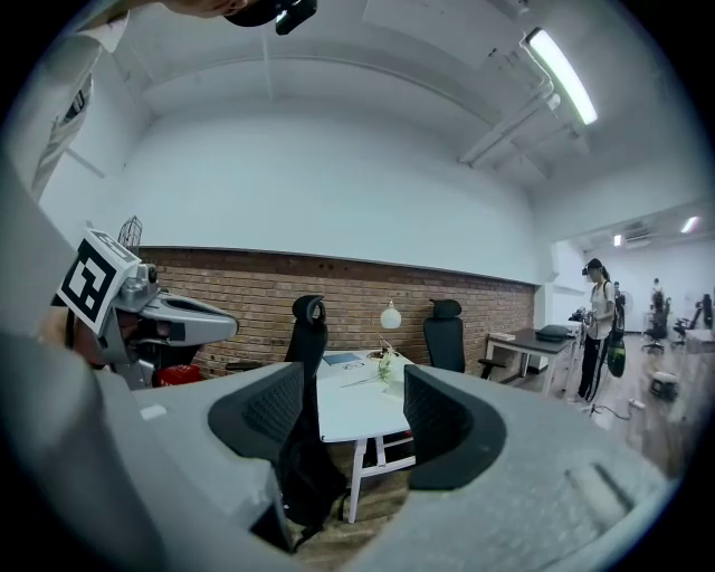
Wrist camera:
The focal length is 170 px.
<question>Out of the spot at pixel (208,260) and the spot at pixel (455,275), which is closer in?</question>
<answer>spot at pixel (208,260)</answer>
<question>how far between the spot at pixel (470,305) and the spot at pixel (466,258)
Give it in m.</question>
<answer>0.51</answer>
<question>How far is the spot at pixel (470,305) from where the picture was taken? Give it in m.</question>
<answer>1.54</answer>
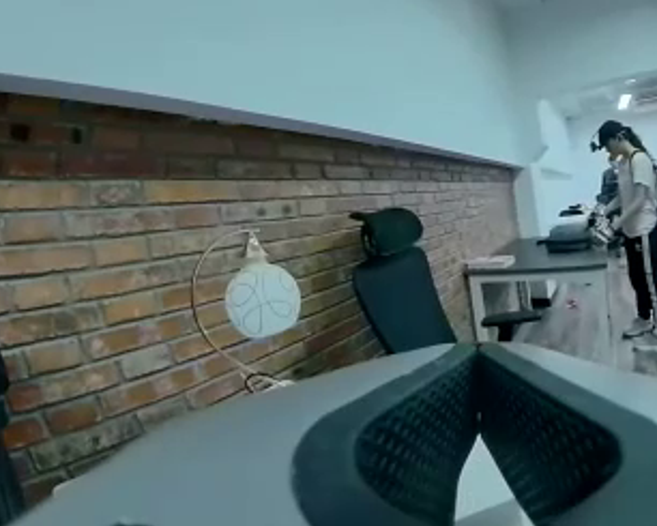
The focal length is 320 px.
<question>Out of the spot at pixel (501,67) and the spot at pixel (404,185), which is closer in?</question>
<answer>spot at pixel (404,185)</answer>
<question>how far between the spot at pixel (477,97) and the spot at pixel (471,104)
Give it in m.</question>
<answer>0.16</answer>
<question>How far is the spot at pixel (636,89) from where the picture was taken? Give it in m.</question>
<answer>2.84</answer>
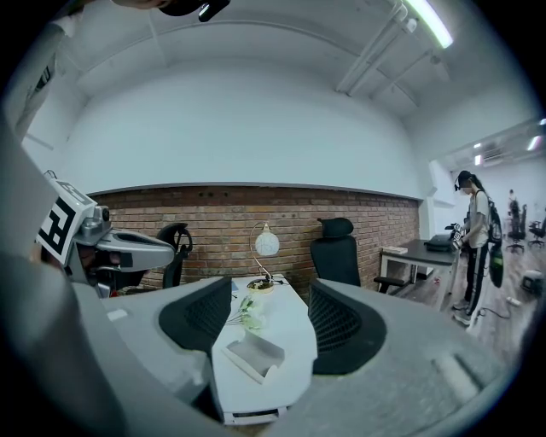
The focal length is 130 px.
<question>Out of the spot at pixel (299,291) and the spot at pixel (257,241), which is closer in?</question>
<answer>spot at pixel (257,241)</answer>
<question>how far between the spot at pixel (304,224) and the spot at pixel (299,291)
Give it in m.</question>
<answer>0.57</answer>
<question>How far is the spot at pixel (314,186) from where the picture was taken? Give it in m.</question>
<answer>0.97</answer>
